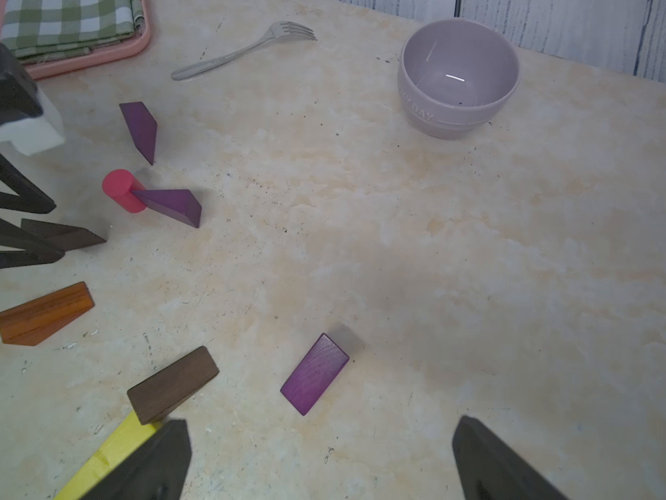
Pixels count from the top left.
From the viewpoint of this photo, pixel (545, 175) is 31.3 centimetres away.
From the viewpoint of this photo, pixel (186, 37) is 38.6 centimetres away.
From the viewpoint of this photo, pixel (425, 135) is 33.0 centimetres away.
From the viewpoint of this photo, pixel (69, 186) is 30.4 centimetres away.
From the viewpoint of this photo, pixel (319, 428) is 22.6 centimetres away.
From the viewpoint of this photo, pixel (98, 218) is 29.1 centimetres away.
